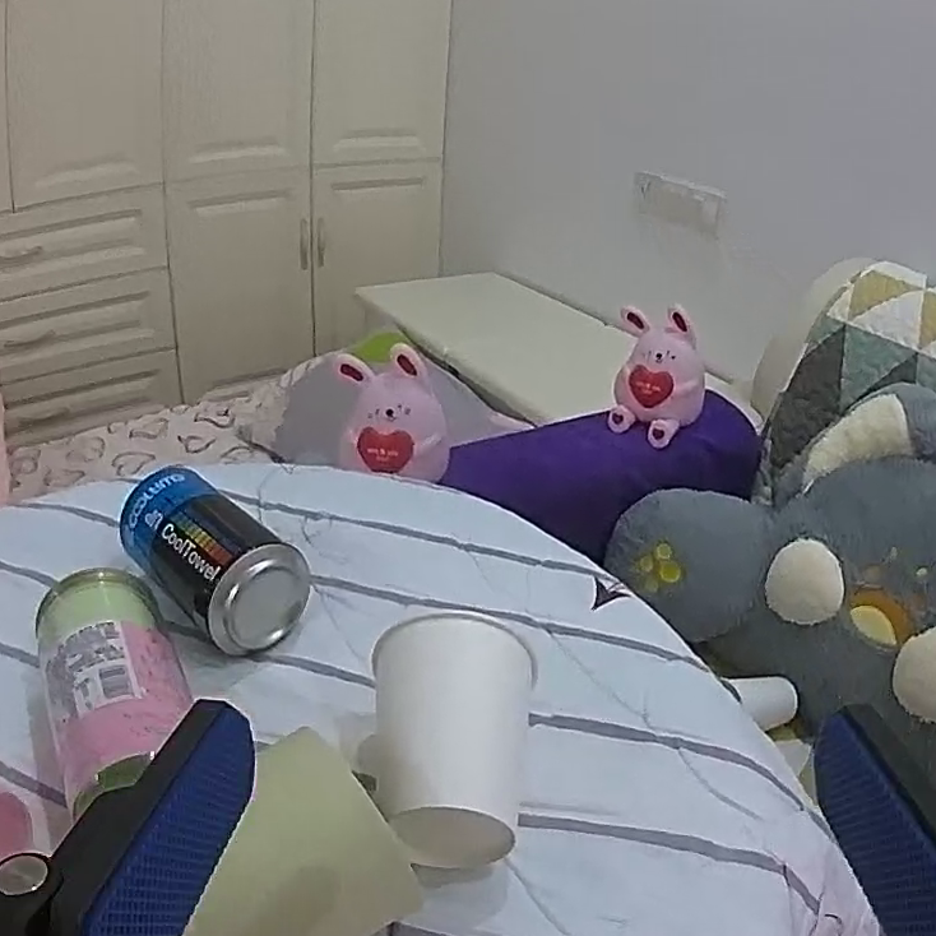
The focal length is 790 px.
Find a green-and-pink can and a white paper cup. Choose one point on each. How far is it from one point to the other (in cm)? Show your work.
Green-and-pink can: pixel (121, 696), depth ≈ 26.8 cm
White paper cup: pixel (454, 679), depth ≈ 29.6 cm
Difference across the image ≈ 12.8 cm
Depth difference = 29.6 − 26.8 = 2.8 cm
Total distance = √(difference across the image² + depth difference²) = √(12.8² + 2.8²) = 13.1 cm
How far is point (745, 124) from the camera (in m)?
1.199
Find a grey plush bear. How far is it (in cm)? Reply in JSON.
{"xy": [894, 582], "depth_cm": 71.9}
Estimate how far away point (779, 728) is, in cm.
78.2
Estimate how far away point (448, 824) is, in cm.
26.4
